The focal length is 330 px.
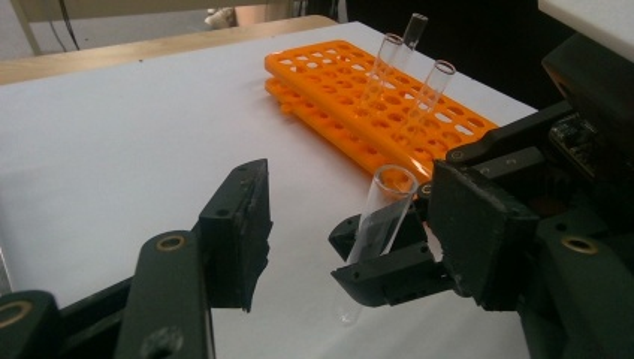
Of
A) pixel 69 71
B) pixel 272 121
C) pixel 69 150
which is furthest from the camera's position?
pixel 69 71

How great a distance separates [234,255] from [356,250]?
0.081 metres

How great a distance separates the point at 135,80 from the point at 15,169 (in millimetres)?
157

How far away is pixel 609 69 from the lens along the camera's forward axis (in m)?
0.091

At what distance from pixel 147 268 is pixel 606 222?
0.429ft

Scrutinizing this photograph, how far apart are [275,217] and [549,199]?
0.578 feet

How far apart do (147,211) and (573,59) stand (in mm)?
255

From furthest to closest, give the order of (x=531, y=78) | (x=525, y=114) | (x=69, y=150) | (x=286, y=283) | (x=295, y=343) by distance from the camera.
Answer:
(x=531, y=78) > (x=525, y=114) > (x=69, y=150) > (x=286, y=283) > (x=295, y=343)

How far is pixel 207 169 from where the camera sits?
0.279 metres

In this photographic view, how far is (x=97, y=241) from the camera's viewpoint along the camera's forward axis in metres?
0.217

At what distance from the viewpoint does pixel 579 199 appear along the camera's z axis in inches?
4.46

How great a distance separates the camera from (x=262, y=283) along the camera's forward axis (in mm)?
212

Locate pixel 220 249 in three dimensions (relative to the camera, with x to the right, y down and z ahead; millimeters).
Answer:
(-21, 15, 72)

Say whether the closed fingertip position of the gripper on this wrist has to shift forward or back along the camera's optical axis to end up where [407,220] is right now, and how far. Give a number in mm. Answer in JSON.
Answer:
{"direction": "forward", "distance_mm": 39}

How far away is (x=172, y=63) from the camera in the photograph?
0.399m

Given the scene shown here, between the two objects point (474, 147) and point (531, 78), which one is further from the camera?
point (531, 78)

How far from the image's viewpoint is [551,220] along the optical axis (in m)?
0.107

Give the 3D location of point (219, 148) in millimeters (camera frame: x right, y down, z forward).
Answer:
(-91, -29, 301)

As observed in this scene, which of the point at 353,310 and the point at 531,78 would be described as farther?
the point at 531,78

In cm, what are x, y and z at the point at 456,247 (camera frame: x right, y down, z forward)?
(3.8, 1.9, 8.8)

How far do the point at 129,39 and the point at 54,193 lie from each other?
6.381ft

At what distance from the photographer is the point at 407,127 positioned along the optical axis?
26.9cm

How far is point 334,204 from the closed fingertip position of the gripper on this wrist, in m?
0.159

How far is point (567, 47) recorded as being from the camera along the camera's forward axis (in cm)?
10.0

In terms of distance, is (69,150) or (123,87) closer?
(69,150)

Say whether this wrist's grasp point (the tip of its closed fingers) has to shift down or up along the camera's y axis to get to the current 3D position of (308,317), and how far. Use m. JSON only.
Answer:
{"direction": "down", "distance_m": 0.078}

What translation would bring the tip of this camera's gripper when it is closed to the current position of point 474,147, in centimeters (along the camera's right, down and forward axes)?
(6.7, -2.3, 4.2)
